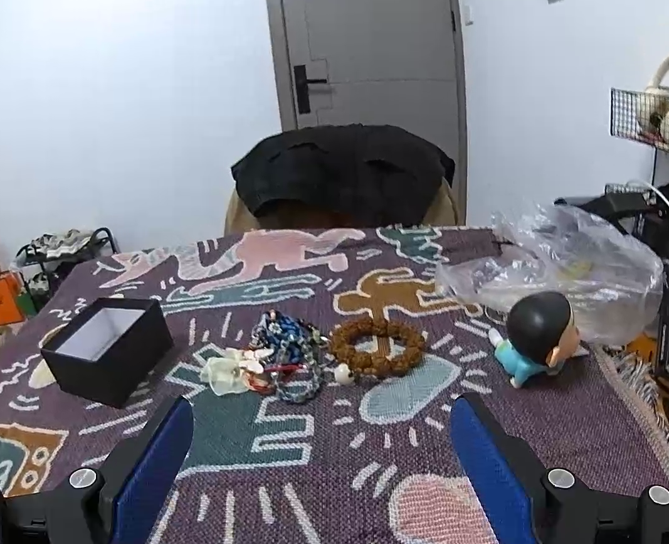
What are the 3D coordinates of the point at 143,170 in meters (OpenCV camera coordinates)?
(-0.983, -0.542, 1.785)

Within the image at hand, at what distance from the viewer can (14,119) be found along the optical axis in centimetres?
154.3

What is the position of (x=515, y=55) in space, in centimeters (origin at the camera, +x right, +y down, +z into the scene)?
(65.4, -79.0, 112.9)

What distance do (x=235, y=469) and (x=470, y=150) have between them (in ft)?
6.025

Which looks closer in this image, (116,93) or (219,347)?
(219,347)

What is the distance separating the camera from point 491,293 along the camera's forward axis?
369 millimetres

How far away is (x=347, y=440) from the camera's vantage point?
0.949ft

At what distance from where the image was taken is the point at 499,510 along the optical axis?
0.074 metres

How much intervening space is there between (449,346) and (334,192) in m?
0.548

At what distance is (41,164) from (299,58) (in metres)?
1.560

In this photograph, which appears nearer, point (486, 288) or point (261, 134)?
point (486, 288)

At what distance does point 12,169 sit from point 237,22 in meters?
1.585

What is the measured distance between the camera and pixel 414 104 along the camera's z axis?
1718 millimetres

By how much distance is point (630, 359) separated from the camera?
300 millimetres

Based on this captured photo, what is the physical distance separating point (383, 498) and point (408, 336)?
180 millimetres

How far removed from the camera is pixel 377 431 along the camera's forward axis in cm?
29.5

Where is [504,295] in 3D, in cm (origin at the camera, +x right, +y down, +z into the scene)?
(17.1, 2.1, 36.2)

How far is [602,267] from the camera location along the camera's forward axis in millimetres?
338

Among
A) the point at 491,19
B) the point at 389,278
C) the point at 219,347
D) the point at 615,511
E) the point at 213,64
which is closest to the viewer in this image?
the point at 615,511

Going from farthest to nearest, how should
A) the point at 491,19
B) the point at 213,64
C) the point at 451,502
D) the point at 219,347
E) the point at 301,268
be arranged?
the point at 213,64, the point at 491,19, the point at 301,268, the point at 219,347, the point at 451,502

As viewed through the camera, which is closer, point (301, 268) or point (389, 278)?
point (389, 278)

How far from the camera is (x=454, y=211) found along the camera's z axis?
84.2 centimetres

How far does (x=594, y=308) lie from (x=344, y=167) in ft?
2.101
